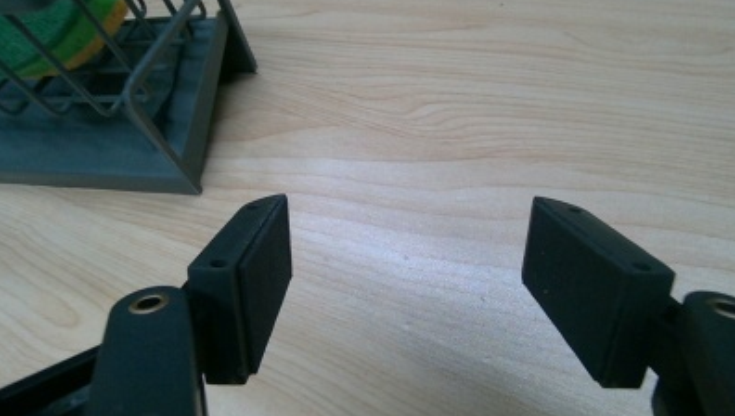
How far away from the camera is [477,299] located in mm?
150

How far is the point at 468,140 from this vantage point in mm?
192

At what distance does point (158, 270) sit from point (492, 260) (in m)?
0.144

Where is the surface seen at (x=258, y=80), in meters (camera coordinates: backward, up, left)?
(-0.243, 0.076, 0.065)

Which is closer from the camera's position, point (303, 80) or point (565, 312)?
point (565, 312)

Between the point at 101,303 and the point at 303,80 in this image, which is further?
the point at 303,80

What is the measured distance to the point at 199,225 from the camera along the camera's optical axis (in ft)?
0.622

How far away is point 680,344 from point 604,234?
2.3 centimetres

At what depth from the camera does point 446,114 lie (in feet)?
0.667

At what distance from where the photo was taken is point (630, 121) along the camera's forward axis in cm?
18.3

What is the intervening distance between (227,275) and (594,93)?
198 millimetres

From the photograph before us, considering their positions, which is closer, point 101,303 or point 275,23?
point 101,303

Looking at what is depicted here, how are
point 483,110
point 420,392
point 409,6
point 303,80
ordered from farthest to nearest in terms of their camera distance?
point 409,6 > point 303,80 > point 483,110 > point 420,392

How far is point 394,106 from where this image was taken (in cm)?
21.2

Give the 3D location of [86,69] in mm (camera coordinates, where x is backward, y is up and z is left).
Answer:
(-193, 66, 134)

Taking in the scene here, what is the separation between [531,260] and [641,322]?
30 mm

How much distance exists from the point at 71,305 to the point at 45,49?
0.106 meters

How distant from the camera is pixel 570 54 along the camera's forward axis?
213 mm

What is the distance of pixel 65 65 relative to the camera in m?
0.174

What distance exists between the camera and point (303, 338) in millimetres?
153

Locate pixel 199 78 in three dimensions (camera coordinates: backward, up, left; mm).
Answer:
(-200, 64, 83)

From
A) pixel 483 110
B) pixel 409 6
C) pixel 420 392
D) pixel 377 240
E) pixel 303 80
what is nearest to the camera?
pixel 420 392

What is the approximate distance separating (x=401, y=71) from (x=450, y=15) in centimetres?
5.7
